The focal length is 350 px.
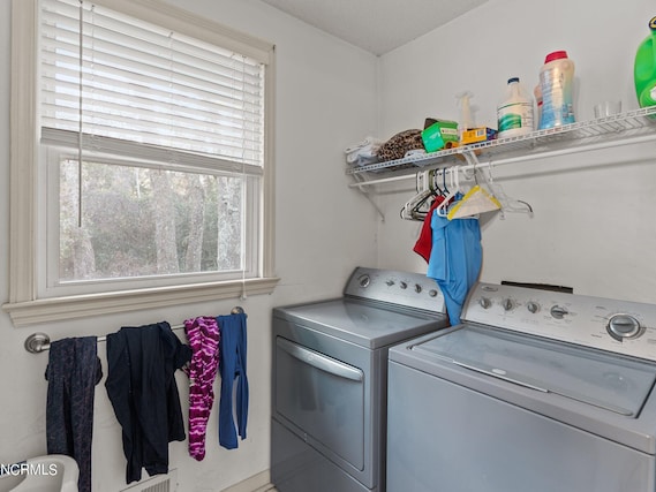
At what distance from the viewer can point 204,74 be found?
1.63m

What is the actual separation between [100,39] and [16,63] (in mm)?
309

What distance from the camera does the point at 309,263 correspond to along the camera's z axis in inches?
79.4

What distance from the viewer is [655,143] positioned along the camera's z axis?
1321mm

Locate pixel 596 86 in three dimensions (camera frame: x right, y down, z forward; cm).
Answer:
(109, -64, 145)

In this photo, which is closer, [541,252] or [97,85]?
[97,85]

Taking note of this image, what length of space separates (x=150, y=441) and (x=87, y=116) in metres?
1.27

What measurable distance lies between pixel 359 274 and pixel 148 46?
1.54m

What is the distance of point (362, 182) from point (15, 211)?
164 cm

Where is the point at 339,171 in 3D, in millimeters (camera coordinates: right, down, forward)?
(68, -453, 2142)

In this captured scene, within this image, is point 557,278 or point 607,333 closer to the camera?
point 607,333

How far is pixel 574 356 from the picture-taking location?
48.2 inches

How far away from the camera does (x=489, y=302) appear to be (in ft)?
5.15

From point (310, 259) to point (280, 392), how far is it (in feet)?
2.35

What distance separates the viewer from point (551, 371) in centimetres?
110

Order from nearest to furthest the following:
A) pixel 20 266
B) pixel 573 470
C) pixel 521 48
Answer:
1. pixel 573 470
2. pixel 20 266
3. pixel 521 48

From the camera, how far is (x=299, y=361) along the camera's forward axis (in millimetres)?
1673

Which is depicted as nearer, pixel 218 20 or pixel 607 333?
pixel 607 333

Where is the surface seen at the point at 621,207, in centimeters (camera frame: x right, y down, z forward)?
(115, -15, 140)

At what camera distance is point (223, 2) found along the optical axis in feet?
5.43

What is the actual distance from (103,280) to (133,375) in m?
0.39

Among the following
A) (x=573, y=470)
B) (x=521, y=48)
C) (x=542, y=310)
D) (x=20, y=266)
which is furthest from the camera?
(x=521, y=48)

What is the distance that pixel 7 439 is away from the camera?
1207 mm
